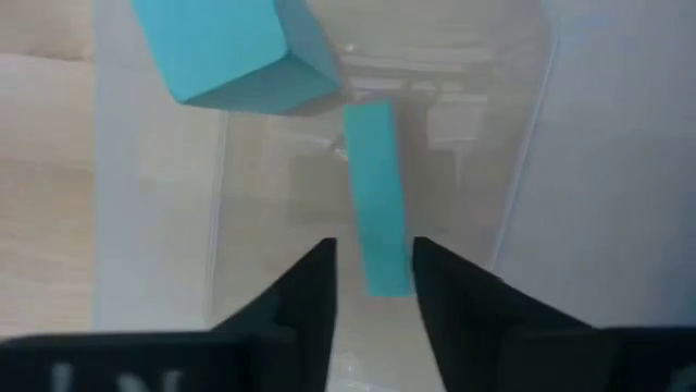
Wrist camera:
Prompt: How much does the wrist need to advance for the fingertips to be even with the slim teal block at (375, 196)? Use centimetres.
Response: around 0.9cm

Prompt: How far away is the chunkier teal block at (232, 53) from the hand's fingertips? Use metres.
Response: around 0.069m

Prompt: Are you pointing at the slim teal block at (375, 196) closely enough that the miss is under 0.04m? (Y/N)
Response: Y

